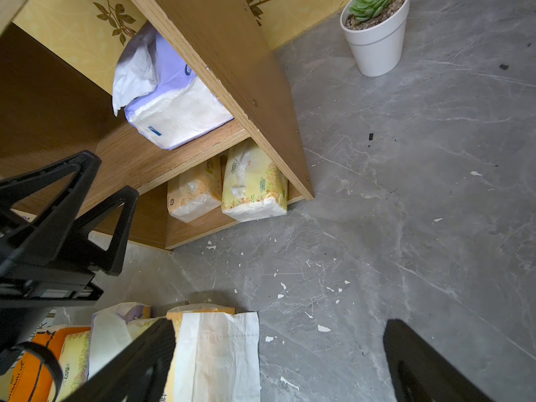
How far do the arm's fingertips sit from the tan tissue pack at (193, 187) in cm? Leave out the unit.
32.4
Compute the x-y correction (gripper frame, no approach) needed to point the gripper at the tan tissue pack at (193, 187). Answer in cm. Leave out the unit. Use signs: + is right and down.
(-14.0, 6.1)
